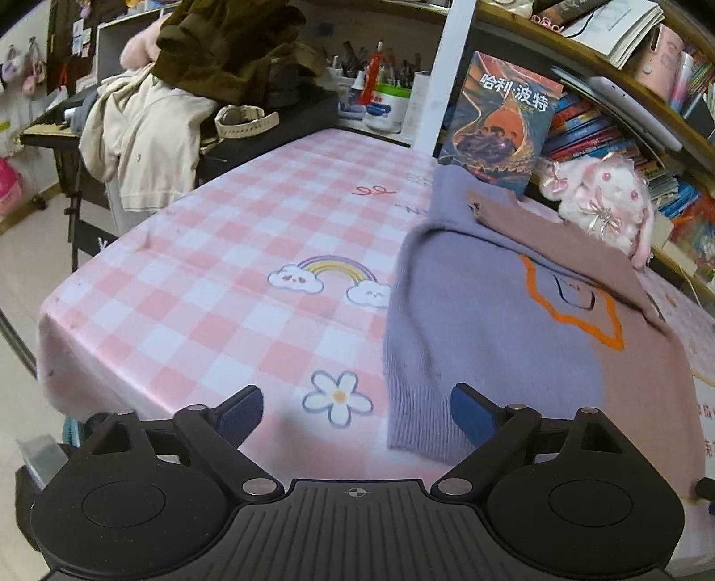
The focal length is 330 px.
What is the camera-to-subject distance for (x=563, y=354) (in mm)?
238

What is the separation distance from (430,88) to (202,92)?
38.3cm

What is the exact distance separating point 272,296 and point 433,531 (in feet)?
0.67

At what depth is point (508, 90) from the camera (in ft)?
1.43

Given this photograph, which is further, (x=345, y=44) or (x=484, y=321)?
(x=345, y=44)

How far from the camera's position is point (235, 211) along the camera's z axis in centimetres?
30.5

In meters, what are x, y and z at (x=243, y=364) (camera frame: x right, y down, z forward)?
(-0.068, 0.033, 0.188)

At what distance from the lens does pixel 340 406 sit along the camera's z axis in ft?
0.60

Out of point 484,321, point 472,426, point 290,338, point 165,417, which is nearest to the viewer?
point 472,426

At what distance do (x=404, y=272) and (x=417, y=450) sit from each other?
0.457 ft

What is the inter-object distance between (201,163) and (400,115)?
0.42 meters

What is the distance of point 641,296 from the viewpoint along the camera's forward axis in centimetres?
34.3

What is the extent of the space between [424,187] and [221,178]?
26.7cm

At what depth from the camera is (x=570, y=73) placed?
16.32 inches

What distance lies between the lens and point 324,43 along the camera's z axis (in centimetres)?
70.8

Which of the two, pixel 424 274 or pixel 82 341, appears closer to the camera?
pixel 82 341

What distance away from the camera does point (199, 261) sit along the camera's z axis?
243 millimetres

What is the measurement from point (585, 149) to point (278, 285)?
658 mm

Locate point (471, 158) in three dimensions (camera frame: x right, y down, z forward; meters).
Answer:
(0.196, -0.259, 0.515)

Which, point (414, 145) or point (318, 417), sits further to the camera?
point (414, 145)

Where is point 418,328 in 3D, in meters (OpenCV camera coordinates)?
(0.041, 0.014, 0.224)

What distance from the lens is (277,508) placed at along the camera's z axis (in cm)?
5.3

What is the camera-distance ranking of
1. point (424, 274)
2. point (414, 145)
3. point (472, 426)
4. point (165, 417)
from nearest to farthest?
point (472, 426) → point (165, 417) → point (424, 274) → point (414, 145)
